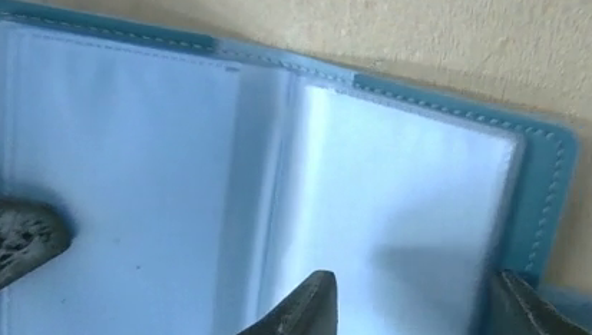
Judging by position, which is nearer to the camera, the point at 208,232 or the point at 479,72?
the point at 479,72

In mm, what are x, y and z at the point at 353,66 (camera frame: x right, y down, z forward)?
(16, -26, 166)

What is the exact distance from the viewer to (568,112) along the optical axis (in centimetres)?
14.4

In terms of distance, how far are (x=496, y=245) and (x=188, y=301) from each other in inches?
3.50

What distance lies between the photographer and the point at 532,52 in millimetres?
145

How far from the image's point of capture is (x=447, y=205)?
0.511 feet

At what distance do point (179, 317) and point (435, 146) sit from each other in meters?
0.09

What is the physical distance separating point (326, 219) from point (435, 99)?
0.04 m

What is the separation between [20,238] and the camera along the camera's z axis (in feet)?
0.54

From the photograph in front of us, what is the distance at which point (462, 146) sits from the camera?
152 mm

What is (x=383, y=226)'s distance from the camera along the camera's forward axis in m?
0.17

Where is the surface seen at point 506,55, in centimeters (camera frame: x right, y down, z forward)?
(5.1, -2.8, 14.8)

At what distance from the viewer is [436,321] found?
162 mm

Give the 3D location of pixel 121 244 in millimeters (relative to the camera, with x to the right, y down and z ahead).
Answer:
(-45, 21, 177)

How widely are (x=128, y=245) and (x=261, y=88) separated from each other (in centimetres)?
5.5

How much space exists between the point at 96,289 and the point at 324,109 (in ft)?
0.26

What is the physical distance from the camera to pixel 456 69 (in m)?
0.15

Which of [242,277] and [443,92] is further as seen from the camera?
[242,277]

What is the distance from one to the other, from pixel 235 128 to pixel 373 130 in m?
0.04

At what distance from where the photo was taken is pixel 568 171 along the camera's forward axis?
14.3cm
